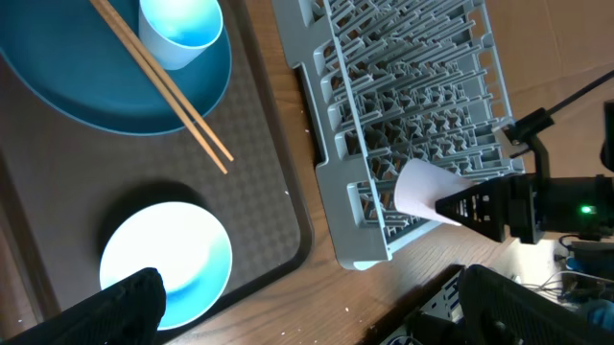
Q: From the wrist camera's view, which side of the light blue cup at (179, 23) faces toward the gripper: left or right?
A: Right
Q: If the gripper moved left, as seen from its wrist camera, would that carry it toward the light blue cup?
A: Yes
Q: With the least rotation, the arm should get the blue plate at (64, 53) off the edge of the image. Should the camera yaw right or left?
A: Right
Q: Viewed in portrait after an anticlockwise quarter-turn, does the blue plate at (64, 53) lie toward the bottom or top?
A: Bottom
